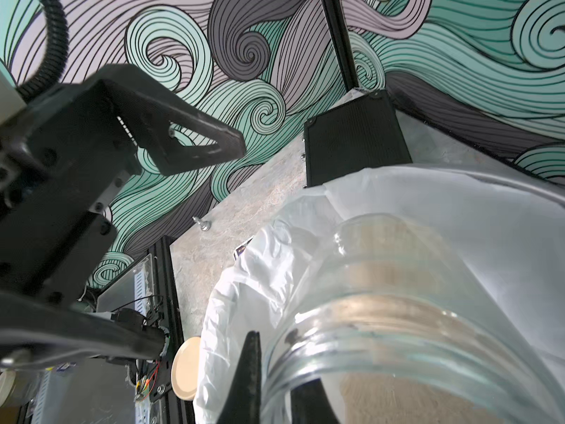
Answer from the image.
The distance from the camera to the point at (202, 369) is 17 cm.
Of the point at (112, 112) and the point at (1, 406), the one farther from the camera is the point at (1, 406).
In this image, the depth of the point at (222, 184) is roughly 76 cm.
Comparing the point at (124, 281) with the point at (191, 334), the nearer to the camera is the point at (191, 334).
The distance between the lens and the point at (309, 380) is 7 cm.
